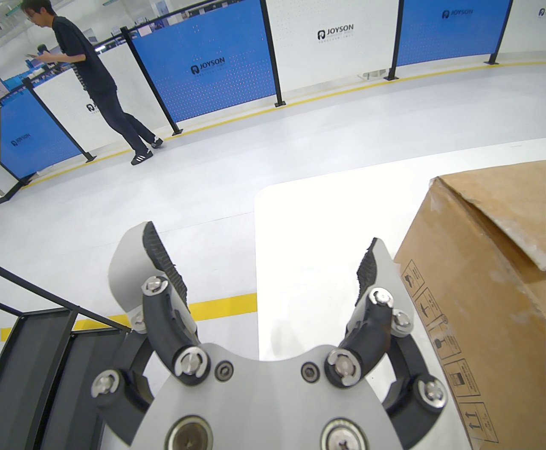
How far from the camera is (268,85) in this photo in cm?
232.2

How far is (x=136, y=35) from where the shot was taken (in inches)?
72.71

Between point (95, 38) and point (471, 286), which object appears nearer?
point (471, 286)

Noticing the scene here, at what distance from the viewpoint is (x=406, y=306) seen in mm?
85

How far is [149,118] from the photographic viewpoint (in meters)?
2.430

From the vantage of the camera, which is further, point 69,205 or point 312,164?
point 69,205

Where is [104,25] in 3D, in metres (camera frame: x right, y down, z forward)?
(-3.187, -4.049, 3.575)

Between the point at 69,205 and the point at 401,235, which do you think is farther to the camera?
the point at 69,205

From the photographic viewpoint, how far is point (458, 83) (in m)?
2.007

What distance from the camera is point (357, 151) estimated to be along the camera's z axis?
1569 mm

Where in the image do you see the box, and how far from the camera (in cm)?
(470,278), 16.3 cm

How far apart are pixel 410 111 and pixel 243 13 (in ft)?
6.034

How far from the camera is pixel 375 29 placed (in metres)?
2.001

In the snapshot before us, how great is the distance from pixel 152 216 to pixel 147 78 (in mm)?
1671

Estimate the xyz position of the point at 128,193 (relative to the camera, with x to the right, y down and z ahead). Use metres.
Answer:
(-1.294, -0.344, 1.897)

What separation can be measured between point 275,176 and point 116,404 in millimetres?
1603

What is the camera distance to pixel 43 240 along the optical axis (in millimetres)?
1759

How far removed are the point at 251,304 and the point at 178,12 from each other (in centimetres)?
268.3
